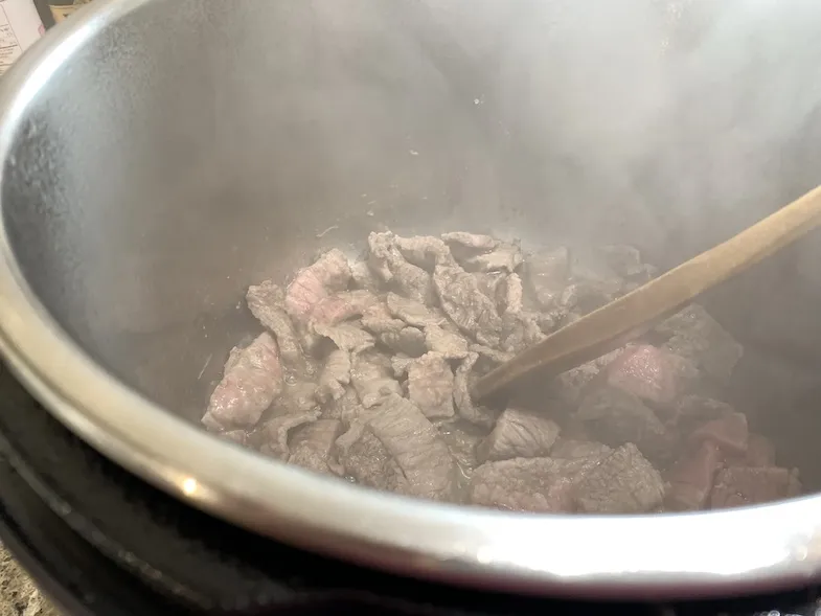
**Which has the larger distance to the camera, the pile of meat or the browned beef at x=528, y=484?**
the pile of meat

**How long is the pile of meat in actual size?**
185mm

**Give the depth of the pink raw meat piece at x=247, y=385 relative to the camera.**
362mm

